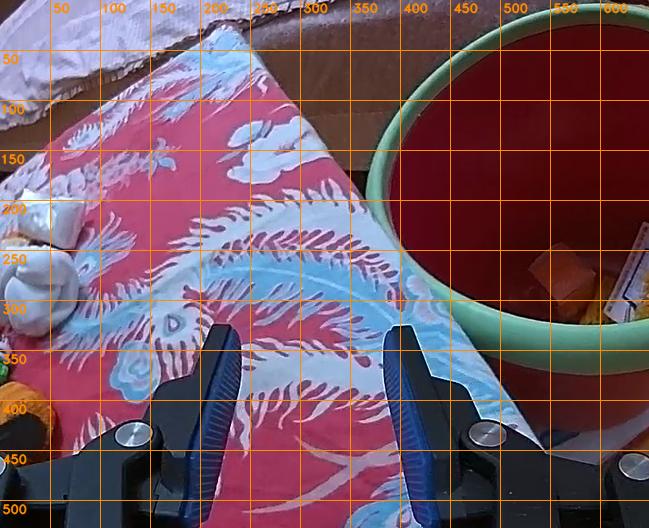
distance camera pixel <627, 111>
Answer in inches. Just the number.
12.0
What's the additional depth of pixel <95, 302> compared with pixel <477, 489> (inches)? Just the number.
8.1
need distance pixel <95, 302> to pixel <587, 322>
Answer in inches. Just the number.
15.4
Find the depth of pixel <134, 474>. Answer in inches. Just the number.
2.9
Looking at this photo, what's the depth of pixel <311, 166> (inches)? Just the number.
10.6
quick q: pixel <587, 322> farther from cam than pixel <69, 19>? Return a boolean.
False
